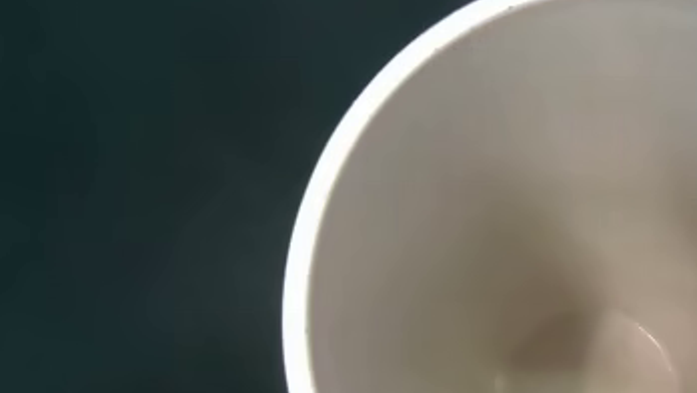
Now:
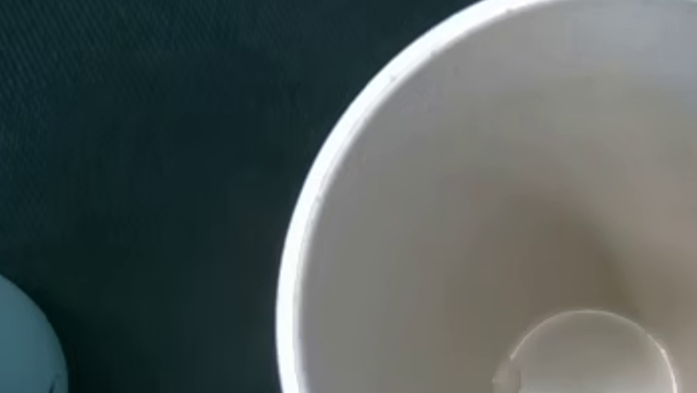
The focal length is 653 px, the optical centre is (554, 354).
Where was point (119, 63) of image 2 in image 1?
[224, 330]
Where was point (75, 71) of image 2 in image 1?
[194, 331]
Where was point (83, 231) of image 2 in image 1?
out of view
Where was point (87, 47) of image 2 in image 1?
[205, 318]
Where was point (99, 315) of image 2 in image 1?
out of view
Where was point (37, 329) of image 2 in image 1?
out of view
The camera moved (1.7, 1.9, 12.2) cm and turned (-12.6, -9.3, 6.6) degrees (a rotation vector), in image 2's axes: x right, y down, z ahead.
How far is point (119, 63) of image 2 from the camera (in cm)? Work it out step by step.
In image 1: (224, 330)
Lens distortion: small
Without the rotation = (224, 330) rotated by (12.6, 9.3, -6.6) degrees = (333, 220)
Shift in x = 333 - 119 = 214 px
Pixels from centre = 333 - 554 = -221 px
Depth = (focal length × move right - pixels from centre × move ahead) / shift = (653 × 1.7 - (-221) × 12.2) / 214 = (1110.1 - (-2696.2)) / 214 = 3806.3 / 214 = 17.8 cm
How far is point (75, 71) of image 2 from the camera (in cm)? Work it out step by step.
In image 1: (194, 331)
Lens distortion: too large to triangulate
Depth by eye ≈ 17.5 cm
